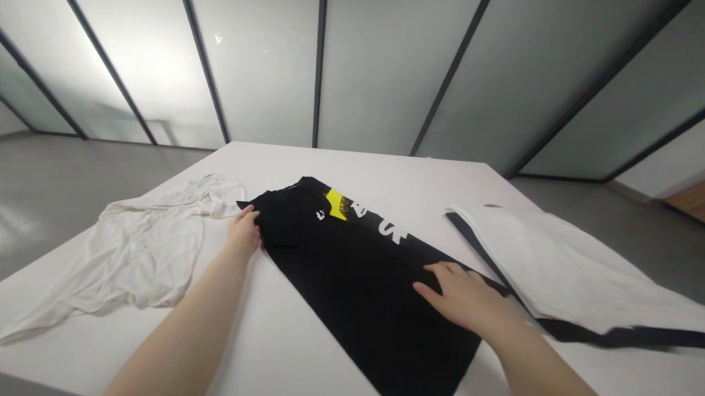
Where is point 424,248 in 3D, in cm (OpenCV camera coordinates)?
(15.7, 15.3, 55.2)

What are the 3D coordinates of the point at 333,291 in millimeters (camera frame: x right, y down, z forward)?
(-40, 229, 422)

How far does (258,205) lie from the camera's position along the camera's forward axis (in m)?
0.593

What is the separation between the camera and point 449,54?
5.047 feet

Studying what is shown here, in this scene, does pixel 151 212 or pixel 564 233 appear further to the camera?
pixel 564 233

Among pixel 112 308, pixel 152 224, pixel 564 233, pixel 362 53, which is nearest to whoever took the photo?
pixel 112 308

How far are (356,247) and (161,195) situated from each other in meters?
0.568

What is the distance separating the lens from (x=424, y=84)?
1721 millimetres

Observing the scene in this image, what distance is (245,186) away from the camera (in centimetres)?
66.4

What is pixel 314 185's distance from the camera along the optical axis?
708 millimetres

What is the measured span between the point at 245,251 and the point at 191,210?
0.262 meters

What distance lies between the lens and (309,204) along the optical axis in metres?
0.623

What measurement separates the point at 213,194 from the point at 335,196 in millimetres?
380

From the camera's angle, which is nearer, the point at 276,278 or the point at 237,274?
the point at 237,274

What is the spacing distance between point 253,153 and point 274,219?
53.1 cm

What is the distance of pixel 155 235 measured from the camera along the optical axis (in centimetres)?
44.5

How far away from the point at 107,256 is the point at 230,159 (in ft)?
1.872

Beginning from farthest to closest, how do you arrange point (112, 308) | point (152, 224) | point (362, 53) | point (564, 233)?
1. point (362, 53)
2. point (564, 233)
3. point (152, 224)
4. point (112, 308)

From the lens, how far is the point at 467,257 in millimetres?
554

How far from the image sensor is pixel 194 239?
1.503ft

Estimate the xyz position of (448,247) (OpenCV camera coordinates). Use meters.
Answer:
(0.216, 0.151, 0.569)

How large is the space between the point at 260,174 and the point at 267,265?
452 mm

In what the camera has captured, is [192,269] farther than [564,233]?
No
